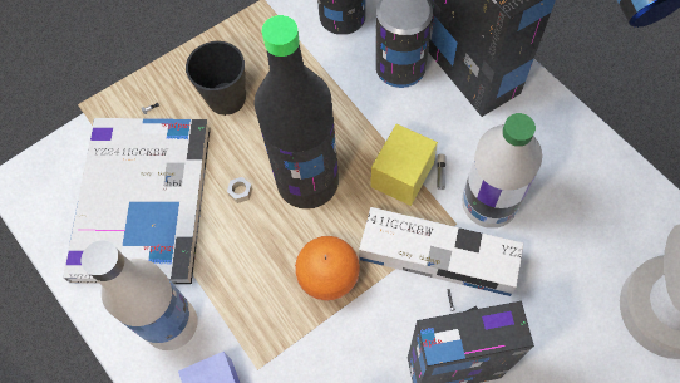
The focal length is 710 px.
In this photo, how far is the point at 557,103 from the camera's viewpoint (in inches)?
35.60

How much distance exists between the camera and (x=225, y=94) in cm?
85.5

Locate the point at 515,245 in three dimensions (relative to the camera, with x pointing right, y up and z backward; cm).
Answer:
(19.5, -6.0, -78.8)

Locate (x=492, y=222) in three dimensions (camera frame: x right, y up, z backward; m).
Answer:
(0.178, -0.036, -0.824)

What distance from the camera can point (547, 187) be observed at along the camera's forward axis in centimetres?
85.8

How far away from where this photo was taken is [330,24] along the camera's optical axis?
3.074 ft

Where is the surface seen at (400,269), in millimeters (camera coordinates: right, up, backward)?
(70, -89, -819)

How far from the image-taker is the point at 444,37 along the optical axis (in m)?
0.87

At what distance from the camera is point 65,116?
200.9 cm

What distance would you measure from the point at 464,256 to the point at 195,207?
315 mm

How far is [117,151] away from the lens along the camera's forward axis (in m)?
0.87

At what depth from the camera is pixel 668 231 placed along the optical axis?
82.9 cm

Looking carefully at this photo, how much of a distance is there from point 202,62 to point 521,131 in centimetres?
41.0

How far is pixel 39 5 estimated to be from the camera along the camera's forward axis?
7.107ft
